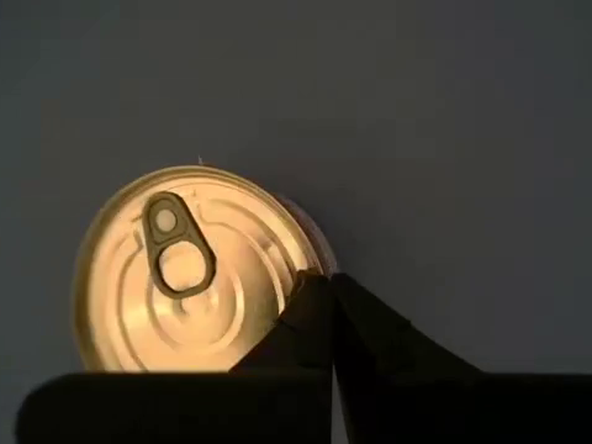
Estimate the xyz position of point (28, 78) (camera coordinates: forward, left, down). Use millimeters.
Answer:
(167, 111, -60)

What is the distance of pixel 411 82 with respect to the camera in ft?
0.53

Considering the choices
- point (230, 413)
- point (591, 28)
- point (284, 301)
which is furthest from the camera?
point (591, 28)

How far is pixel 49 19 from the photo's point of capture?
0.17 meters

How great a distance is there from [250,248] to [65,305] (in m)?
0.11

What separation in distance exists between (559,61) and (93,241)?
183mm

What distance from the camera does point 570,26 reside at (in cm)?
15.7

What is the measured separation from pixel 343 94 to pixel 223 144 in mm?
53

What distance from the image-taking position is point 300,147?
16.3cm

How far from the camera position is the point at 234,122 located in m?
0.16

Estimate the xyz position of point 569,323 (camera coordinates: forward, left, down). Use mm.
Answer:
(161, -112, 42)

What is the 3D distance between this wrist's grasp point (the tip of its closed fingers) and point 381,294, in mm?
61

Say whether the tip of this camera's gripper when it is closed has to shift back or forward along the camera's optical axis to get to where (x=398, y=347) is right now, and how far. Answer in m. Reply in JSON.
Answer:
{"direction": "back", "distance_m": 0.043}

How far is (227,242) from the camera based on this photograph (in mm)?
109

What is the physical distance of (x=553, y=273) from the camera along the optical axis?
161 mm

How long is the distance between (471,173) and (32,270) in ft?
0.62

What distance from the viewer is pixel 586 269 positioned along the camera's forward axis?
16.0 cm

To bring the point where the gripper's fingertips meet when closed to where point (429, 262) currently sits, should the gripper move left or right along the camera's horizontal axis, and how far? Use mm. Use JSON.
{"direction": "right", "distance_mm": 44}

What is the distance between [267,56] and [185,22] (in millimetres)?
36

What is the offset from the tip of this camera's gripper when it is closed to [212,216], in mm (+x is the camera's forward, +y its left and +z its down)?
(0, 34, -22)

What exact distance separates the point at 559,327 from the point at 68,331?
0.676 ft

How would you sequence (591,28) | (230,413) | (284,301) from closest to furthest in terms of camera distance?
(230,413), (284,301), (591,28)

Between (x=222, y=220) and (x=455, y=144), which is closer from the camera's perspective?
(x=222, y=220)

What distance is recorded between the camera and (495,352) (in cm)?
16.3

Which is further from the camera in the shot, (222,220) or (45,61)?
(45,61)

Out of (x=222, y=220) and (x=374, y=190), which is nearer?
(x=222, y=220)

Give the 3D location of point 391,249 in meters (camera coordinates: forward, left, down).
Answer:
(0.163, -0.039, 0.011)
